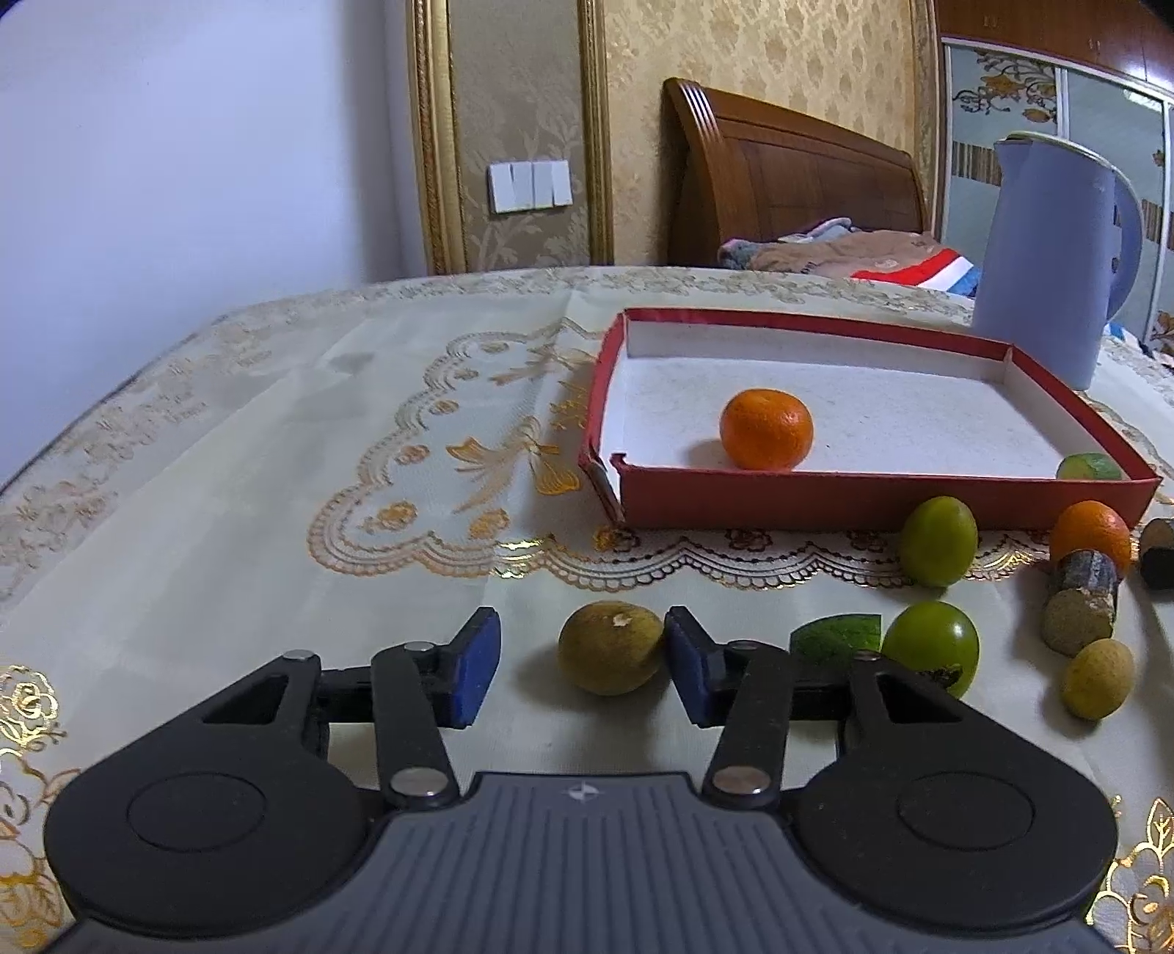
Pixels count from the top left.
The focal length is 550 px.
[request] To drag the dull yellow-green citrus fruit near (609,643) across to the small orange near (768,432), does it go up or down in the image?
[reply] up
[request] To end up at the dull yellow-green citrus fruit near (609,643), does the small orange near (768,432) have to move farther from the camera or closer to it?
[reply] closer
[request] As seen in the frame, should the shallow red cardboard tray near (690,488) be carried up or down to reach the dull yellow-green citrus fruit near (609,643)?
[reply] down
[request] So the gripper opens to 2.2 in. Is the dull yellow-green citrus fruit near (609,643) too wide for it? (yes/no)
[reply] no
